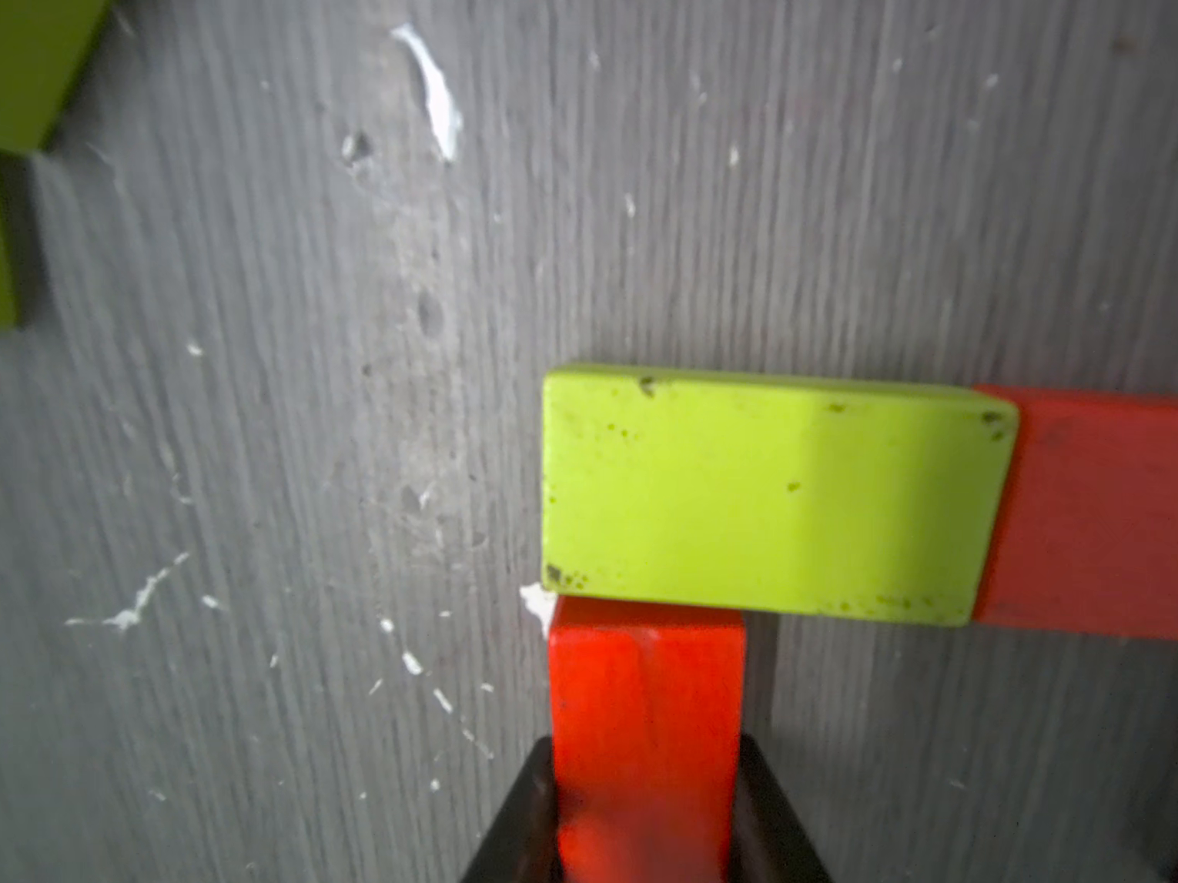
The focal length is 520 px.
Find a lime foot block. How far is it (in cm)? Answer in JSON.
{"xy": [747, 492], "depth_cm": 6.7}
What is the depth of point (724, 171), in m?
0.071
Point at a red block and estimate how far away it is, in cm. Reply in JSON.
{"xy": [644, 662], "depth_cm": 7.2}
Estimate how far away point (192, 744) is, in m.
0.104
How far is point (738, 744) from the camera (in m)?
0.083
